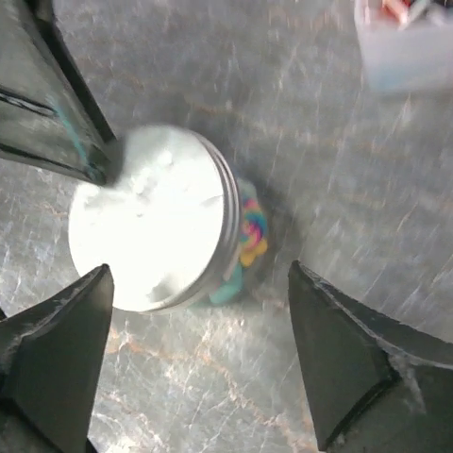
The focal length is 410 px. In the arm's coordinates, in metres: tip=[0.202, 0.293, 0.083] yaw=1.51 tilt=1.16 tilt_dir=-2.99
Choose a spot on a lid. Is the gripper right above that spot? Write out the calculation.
Lid: at (151, 231)
Going straight down, the gripper lands at: (218, 277)
Error right in the image ≈ -0.027 m
Error up in the image ≈ 0.020 m
Image right, in the arm's axes = (cos(yaw), sin(yaw)) = (cos(1.51), sin(1.51)) = (0.061, 0.998)
Image up, in the arm's axes = (-sin(yaw), cos(yaw)) = (-0.998, 0.061)
Move = error right * image right + error up * image up = -0.027 * (0.061, 0.998) + 0.020 * (-0.998, 0.061) = (-0.022, -0.026) m
New position = tip + move = (0.202, 0.293) + (-0.022, -0.026) = (0.180, 0.267) m
Length of the move = sqrt((-0.022)^2 + (-0.026)^2) = 0.034 m
Lined up (within 0.02 m)? 0.034 >= 0.02, so no
